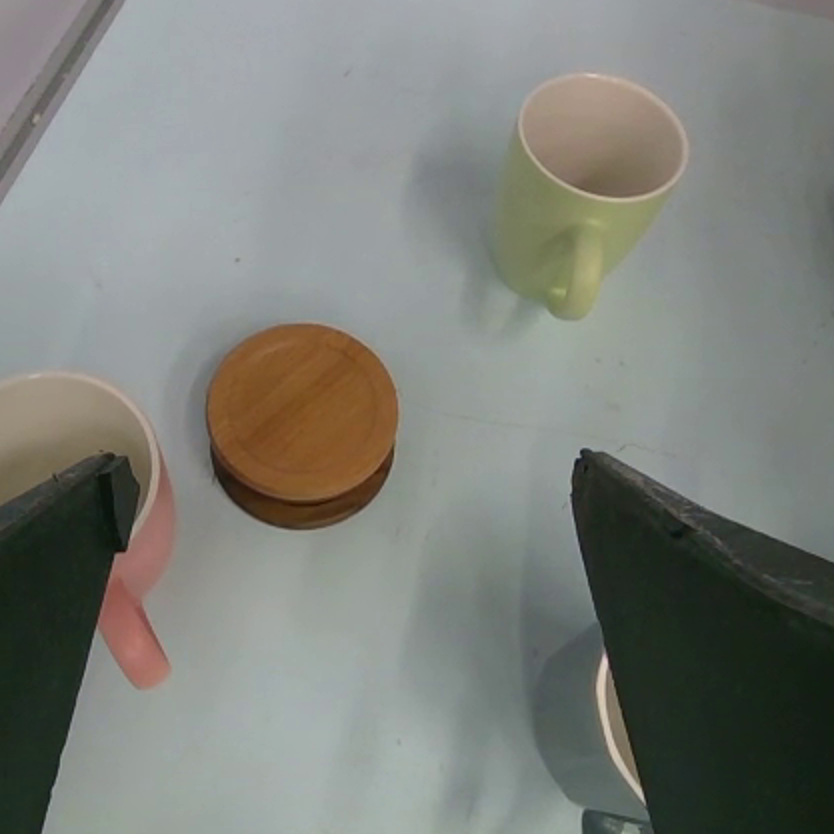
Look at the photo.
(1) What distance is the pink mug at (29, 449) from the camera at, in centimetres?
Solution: Roughly 30.7 cm
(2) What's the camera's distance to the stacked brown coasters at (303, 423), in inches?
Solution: Roughly 14.2 in
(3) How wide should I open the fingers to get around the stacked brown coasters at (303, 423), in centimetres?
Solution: Roughly 8.7 cm
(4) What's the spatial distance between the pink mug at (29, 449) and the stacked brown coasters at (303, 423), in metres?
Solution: Roughly 0.118 m
